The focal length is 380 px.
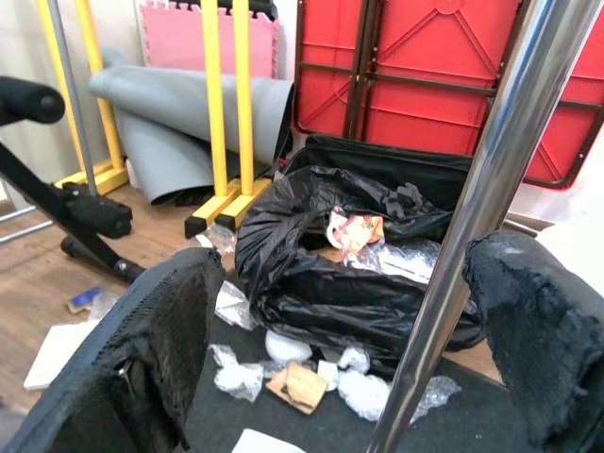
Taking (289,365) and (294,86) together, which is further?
(294,86)

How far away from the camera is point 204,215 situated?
1106 millimetres

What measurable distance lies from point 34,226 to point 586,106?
1494mm

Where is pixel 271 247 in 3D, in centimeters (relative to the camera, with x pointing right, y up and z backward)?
(-5.6, -4.5, -71.2)

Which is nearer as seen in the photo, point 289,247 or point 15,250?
point 289,247

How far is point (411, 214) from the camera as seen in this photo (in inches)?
33.23

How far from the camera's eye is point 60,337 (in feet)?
2.517

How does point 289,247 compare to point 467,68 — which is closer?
point 289,247

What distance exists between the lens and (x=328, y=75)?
1.180 metres

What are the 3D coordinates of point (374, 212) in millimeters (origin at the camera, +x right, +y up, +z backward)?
(167, 24, -888)

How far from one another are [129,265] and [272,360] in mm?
420

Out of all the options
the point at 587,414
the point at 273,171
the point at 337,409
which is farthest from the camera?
the point at 273,171

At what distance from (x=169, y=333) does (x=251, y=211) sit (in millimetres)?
709

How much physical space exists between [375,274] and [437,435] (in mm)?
280

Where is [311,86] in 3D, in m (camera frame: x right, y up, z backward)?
(0.032, 0.435, -1.219)

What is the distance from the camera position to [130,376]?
0.061 metres

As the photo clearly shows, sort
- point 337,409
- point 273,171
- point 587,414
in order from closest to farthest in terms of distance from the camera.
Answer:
point 587,414 → point 337,409 → point 273,171

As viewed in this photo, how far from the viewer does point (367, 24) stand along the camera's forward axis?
1020 mm

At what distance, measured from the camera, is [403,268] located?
773 mm

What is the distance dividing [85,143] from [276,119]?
54.3 cm

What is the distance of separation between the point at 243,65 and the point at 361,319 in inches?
28.62

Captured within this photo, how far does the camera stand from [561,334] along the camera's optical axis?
0.066 metres

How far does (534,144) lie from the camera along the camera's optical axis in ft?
0.470
